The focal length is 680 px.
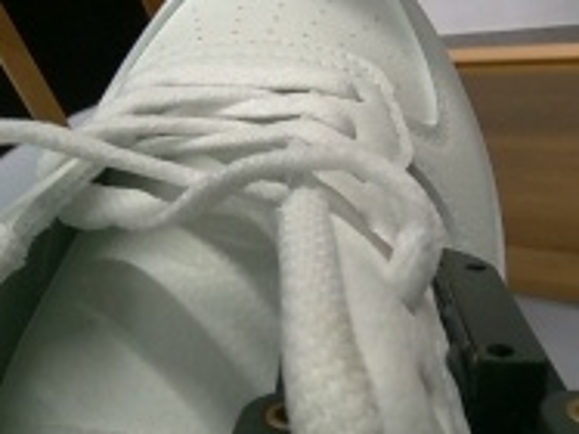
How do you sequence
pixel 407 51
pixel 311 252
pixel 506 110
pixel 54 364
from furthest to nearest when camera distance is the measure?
1. pixel 506 110
2. pixel 407 51
3. pixel 54 364
4. pixel 311 252

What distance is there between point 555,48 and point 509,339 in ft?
1.349

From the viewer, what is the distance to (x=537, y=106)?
39.5 cm

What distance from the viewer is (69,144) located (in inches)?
5.17

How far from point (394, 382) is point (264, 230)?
0.070 meters

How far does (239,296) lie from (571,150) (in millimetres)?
276

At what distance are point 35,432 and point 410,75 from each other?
126mm

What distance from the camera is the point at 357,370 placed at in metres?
0.069

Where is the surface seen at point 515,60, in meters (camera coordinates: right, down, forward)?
(0.152, -0.105, 0.447)

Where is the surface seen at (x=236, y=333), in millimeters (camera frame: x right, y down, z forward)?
(-9, 22, 124)

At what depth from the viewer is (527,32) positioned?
1.853m

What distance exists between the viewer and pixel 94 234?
14.0 cm

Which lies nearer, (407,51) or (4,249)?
(4,249)

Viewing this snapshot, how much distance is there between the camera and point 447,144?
173 mm

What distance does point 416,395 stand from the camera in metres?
0.068

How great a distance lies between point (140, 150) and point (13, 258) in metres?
0.050

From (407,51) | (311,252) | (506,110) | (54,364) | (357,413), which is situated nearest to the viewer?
(357,413)

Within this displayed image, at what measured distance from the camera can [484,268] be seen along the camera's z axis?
0.110 meters

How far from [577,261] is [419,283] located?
0.212 m

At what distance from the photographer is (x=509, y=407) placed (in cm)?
7.6

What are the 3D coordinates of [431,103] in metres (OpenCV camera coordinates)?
(0.038, -0.030, 0.178)

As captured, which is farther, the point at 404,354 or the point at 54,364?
the point at 54,364

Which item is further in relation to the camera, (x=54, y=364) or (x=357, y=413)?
(x=54, y=364)
